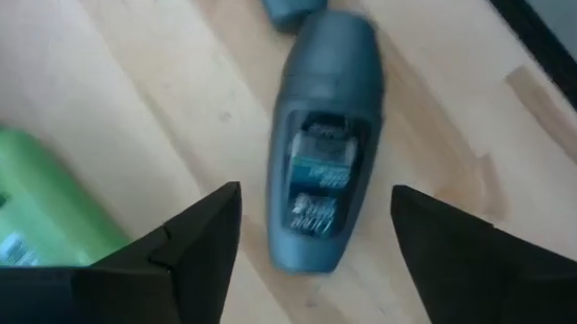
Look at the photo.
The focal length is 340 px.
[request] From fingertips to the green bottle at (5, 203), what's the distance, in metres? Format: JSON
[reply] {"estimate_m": 0.122}
